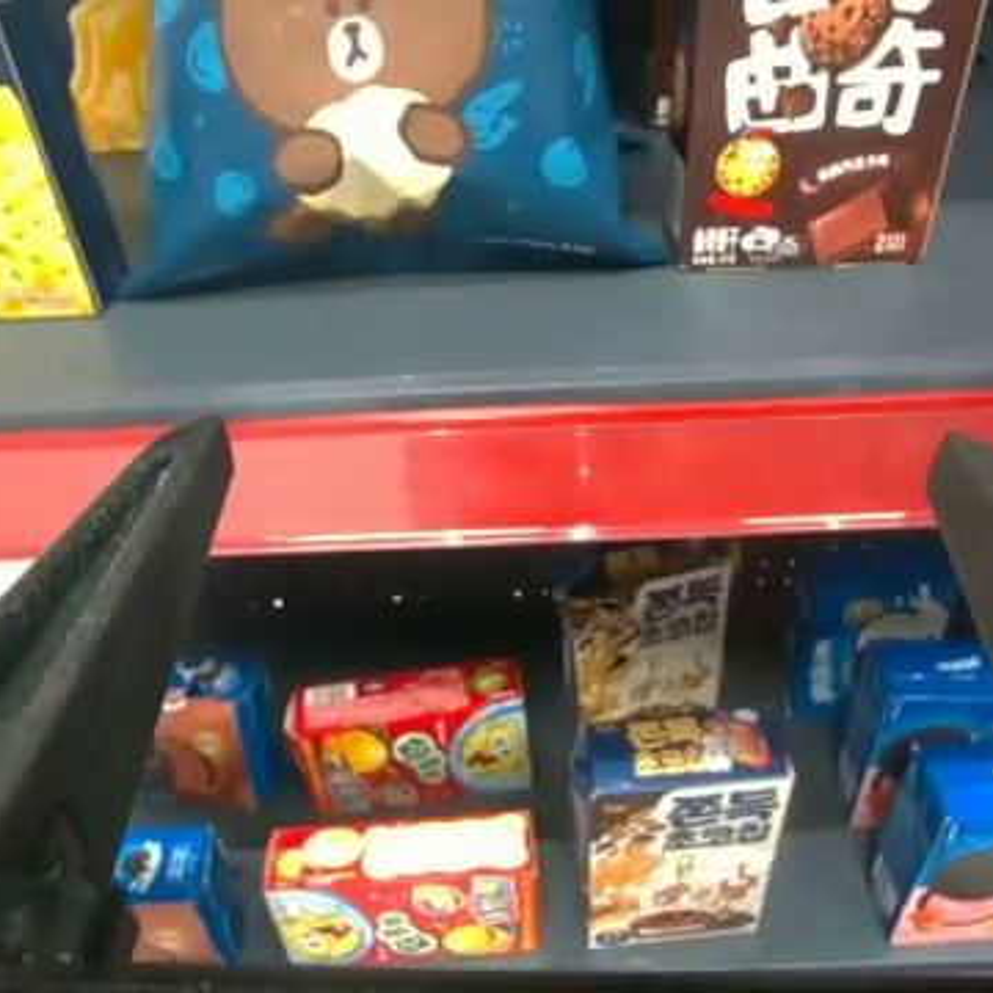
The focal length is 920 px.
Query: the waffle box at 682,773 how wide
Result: Roughly 10.6cm.
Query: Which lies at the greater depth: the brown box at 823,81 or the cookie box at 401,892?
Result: It's the cookie box.
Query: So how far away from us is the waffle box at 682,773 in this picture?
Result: I'd estimate 46.8cm.
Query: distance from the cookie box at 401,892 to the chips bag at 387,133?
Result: Approximately 39.9cm.
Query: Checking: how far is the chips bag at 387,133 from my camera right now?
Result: Around 28.9cm.
